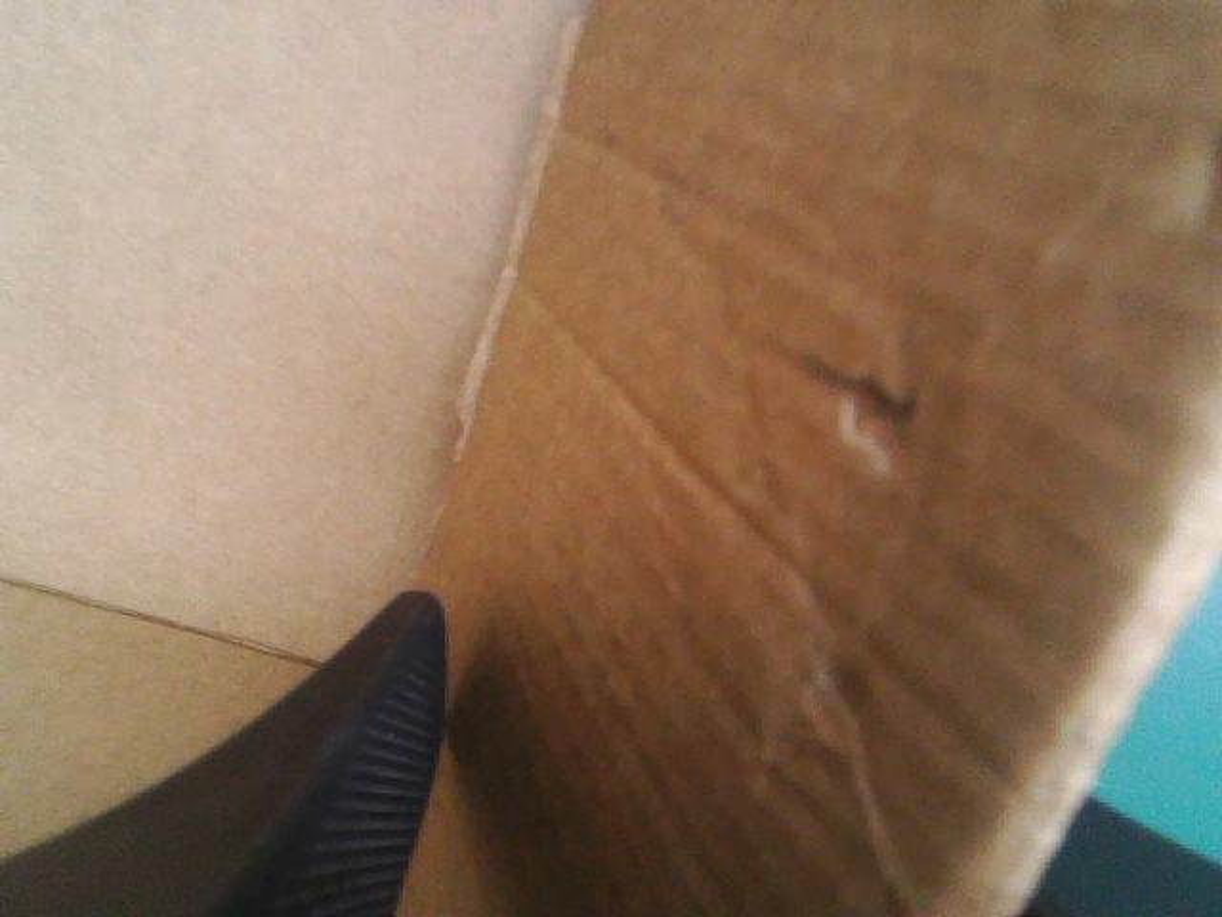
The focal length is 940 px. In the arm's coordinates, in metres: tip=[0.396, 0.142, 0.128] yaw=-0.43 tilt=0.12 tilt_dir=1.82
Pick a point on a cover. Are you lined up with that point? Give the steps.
Cover: pixel (764, 383)
Where the gripper would land: (619, 662)
Error right in the picture ≈ 0.013 m
Error up in the picture ≈ 0.046 m
Picture right, in the arm's axes = (cos(yaw), sin(yaw)) = (cos(-0.43), sin(-0.43)) = (0.909, -0.417)
Picture up, in the arm's axes = (-sin(yaw), cos(yaw)) = (0.417, 0.909)
Move = error right · picture right + error up · picture up = 0.013 · (0.909, -0.417) + 0.046 · (0.417, 0.909) = (0.031, 0.036) m
Goal = tip + move = (0.396, 0.142) + (0.031, 0.036) = (0.427, 0.178) m
Distance to move = √(0.031² + 0.036²) = 0.048 m
Lined up (within 0.02 m)? 0.048 ≥ 0.02, so no
